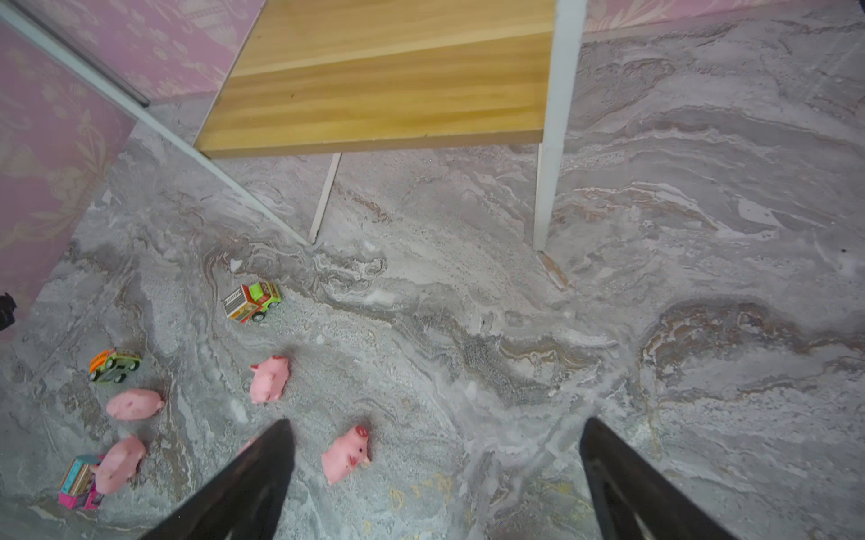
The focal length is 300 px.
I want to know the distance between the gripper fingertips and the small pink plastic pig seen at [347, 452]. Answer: The fingertips are 21.8 centimeters from the small pink plastic pig seen at [347, 452].
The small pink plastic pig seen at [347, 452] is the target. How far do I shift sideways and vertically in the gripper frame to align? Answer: The sideways and vertical offset from the gripper's axis to the small pink plastic pig seen at [347, 452] is 7.8 centimeters to the left and 17.2 centimeters down.
